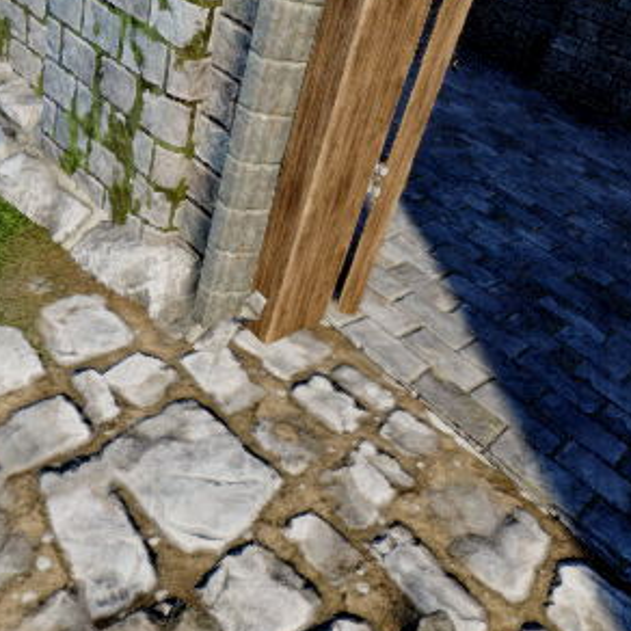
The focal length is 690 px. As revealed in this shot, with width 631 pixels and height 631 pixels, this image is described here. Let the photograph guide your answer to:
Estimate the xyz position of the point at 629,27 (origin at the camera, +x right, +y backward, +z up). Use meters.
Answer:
(2.91, -6.18, 2.70)

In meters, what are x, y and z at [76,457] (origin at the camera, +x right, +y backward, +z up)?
(-0.74, -2.19, -0.42)

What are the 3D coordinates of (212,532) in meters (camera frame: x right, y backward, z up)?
(-0.30, -2.11, -0.61)

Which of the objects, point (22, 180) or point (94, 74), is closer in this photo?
point (94, 74)

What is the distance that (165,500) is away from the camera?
84.6 inches

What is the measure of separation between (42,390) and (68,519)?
492mm

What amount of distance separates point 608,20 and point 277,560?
20.2 feet

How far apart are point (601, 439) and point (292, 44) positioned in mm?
1958

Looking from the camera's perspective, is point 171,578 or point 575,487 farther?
point 575,487

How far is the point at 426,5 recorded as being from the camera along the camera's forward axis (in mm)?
2194

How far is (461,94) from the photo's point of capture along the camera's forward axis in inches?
242

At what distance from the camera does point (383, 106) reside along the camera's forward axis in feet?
7.78

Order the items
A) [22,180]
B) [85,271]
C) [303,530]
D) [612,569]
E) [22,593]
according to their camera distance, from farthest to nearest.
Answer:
[22,180], [85,271], [612,569], [303,530], [22,593]

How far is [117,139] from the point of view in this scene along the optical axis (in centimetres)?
274

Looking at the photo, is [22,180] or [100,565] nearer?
[100,565]

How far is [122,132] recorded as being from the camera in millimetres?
2709

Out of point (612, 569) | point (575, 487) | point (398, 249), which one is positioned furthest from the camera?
point (398, 249)

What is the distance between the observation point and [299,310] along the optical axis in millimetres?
2816

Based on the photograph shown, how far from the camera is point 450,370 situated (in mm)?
2945

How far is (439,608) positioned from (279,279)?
3.91 ft

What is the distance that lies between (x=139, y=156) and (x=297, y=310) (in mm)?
880

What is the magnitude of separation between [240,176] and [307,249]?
0.43m

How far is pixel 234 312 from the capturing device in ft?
8.81
